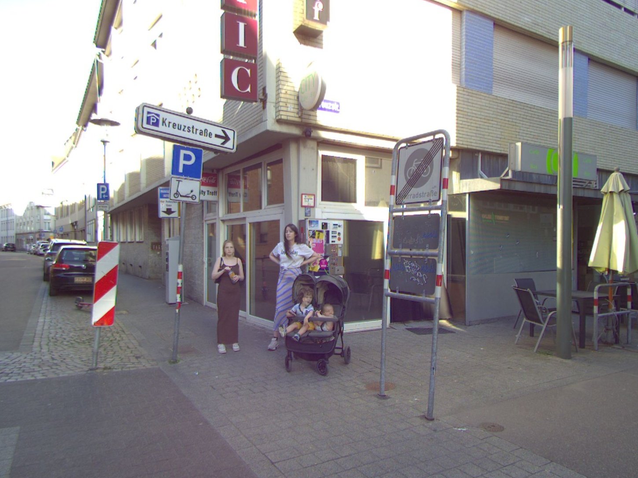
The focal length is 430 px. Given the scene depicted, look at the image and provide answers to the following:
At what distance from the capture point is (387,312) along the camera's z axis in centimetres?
802

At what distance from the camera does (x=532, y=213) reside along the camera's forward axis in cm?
974

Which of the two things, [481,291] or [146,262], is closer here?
[481,291]

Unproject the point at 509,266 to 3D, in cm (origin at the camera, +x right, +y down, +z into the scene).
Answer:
(393, 55, 920)

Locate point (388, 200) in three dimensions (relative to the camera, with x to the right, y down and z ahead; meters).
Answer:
(0.72, -0.39, 4.59)

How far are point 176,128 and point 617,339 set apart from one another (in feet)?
23.7

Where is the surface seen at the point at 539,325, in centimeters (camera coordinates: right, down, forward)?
(378, 143, 762)

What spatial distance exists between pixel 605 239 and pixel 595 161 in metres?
4.82

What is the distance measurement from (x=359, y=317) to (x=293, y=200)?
2302 mm

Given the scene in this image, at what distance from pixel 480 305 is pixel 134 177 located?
549 inches

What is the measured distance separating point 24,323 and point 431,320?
7.57m

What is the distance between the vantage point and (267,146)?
7637mm

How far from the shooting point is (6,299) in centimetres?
1048

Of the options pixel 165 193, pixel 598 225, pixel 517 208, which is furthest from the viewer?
pixel 517 208

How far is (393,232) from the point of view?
448 cm

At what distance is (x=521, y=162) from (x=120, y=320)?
26.9 feet

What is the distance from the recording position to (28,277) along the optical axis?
54.0 feet

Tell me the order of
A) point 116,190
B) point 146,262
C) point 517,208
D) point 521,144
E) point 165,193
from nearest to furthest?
point 165,193 → point 521,144 → point 517,208 → point 146,262 → point 116,190

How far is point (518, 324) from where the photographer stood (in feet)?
26.8

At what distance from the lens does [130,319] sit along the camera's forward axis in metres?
8.61

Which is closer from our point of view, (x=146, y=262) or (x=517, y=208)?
(x=517, y=208)

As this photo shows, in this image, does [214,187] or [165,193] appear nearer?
[165,193]

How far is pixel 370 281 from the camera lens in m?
4.51
